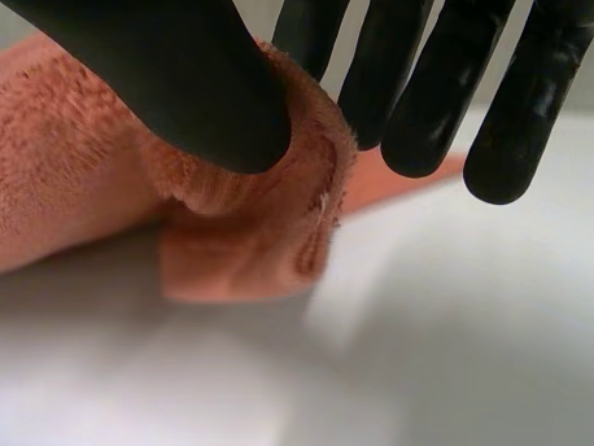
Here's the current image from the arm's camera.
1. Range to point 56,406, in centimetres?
27.7 centimetres
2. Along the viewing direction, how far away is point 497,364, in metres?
0.287 metres
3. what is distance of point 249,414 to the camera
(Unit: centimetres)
27.1 centimetres
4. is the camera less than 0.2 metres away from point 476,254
nope
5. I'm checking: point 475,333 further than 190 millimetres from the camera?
yep
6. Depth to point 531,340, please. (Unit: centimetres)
29.9 centimetres
